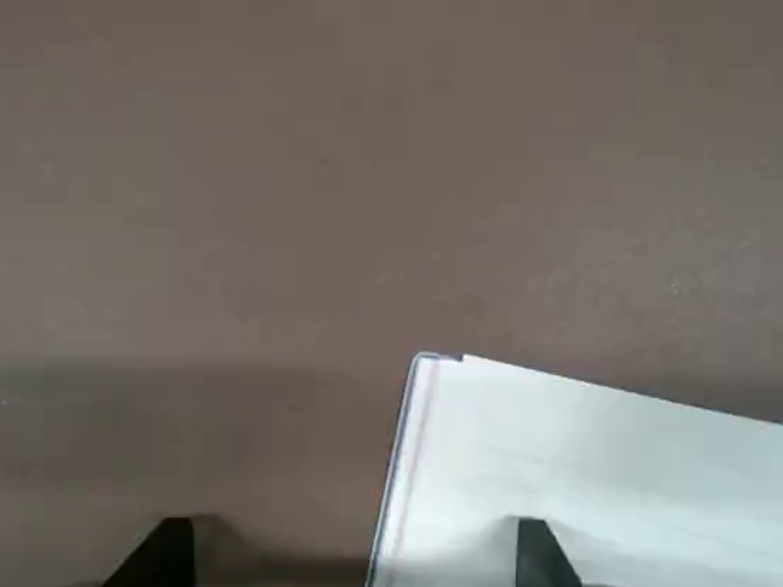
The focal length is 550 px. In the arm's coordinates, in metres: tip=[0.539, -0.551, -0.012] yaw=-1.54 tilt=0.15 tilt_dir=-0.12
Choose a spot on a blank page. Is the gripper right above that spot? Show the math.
Blank page: pixel (699, 510)
Going straight down, the gripper lands at: (358, 527)
Gap right in the image ≈ 0.086 m
Gap up in the image ≈ 0.009 m
Image right, in the arm's axes = (cos(yaw), sin(yaw)) = (cos(-1.54), sin(-1.54)) = (0.031, -1.000)
Image up, in the arm's axes = (-sin(yaw), cos(yaw)) = (1.000, 0.031)
Move = gap right * image right + gap up * image up = 0.086 * (0.031, -1.000) + 0.009 * (1.000, 0.031) = (0.012, -0.086) m
Target = tip + move = (0.539, -0.551) + (0.012, -0.086) = (0.551, -0.637) m
Length of the move = sqrt(0.012^2 + (-0.086)^2) = 0.087 m
Lined up (within 0.02 m)? 0.087 >= 0.02, so no
